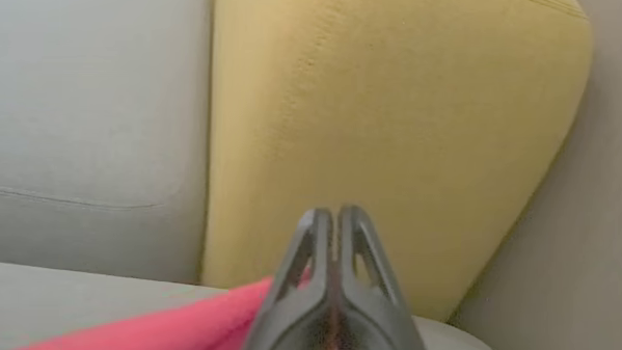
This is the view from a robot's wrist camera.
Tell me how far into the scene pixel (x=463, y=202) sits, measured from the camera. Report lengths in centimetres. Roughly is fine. 50
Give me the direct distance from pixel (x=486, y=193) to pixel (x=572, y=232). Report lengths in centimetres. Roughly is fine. 10
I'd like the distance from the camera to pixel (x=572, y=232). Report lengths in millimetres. 500
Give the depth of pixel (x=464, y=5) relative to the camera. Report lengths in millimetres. 409
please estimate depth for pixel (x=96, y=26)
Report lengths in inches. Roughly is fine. 32
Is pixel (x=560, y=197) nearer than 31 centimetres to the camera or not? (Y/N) N
